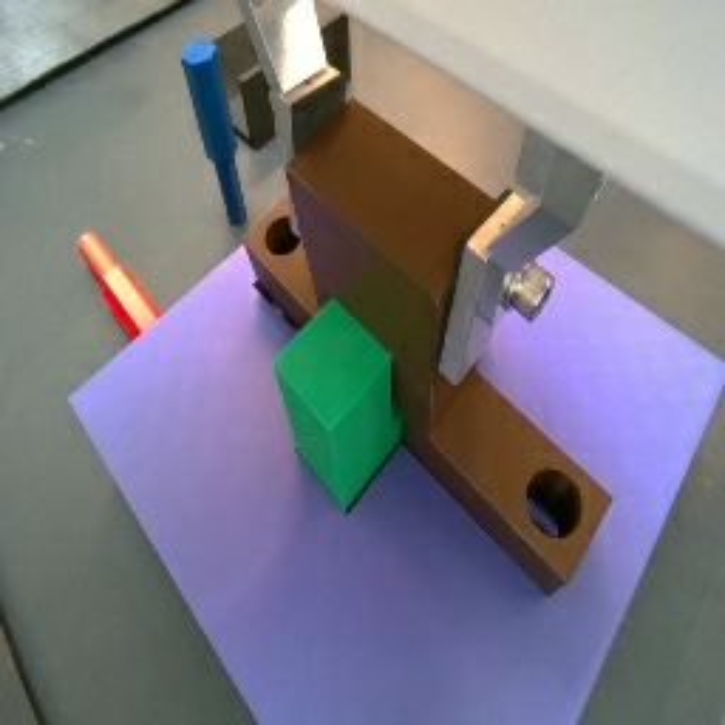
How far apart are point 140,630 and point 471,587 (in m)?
0.164

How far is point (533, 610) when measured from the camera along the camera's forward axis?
16.8 cm

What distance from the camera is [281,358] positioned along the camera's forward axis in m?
0.155

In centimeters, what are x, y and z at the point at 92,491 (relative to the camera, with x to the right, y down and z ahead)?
(-15.2, 5.5, 25.5)

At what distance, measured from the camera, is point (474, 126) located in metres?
0.394

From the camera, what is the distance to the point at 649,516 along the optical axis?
7.17 inches

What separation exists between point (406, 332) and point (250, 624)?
4.08 inches

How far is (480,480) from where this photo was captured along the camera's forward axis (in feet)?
0.571

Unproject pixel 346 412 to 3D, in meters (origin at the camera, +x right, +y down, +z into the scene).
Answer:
(-0.002, 0.011, 0.144)

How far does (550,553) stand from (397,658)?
0.063 m

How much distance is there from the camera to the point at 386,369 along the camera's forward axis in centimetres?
15.4

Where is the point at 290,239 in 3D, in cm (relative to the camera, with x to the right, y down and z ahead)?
(-3.4, -5.1, 23.9)

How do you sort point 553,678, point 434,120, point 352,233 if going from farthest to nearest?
point 434,120 > point 553,678 > point 352,233

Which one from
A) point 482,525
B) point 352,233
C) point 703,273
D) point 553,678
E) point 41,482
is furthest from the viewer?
point 703,273

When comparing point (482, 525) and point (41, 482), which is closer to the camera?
point (482, 525)

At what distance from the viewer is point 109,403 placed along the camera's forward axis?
0.215 meters

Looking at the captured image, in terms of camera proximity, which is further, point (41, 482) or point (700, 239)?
point (700, 239)

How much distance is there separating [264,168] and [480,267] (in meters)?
0.307

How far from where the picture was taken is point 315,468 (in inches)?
7.29

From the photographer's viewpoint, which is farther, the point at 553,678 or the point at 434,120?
the point at 434,120

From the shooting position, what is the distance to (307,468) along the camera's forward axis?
0.647 feet

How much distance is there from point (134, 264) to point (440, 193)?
0.279 m

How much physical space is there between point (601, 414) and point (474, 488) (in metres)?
0.077
